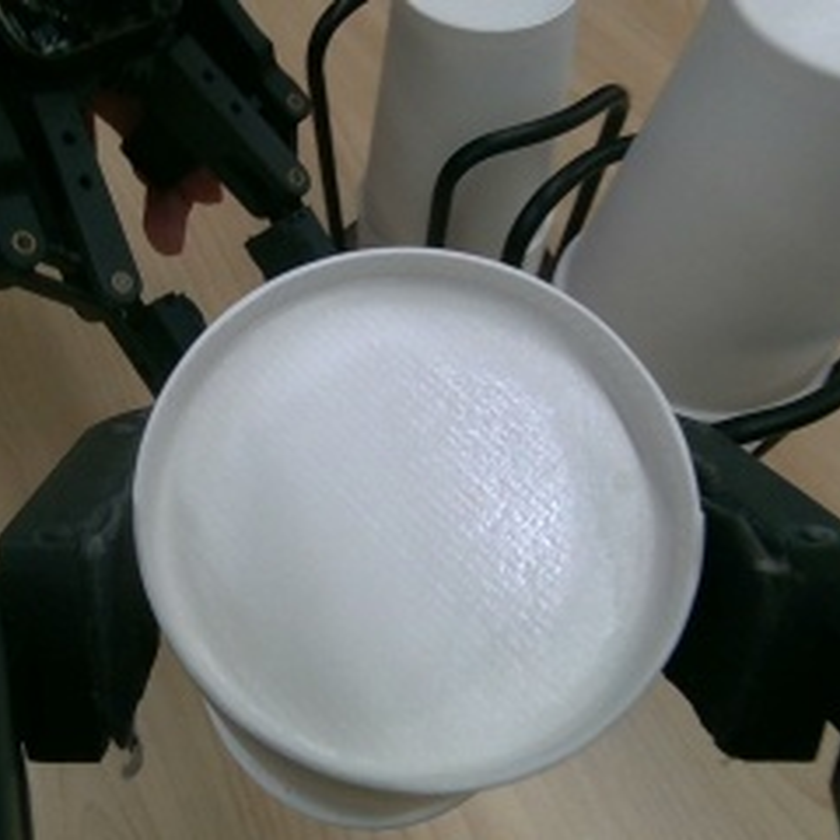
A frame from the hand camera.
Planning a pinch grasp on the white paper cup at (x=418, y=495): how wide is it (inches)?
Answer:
2.1
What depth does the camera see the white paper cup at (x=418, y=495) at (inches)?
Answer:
3.0
